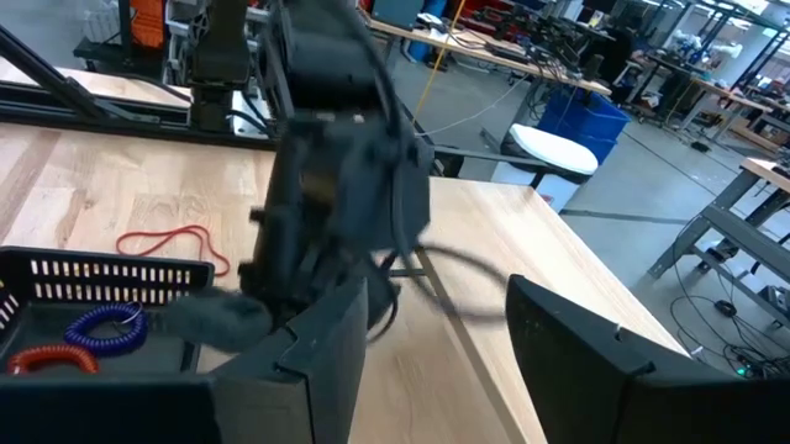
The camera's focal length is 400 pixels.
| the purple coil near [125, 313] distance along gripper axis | 0.20 m. |
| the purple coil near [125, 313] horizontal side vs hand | Left. |
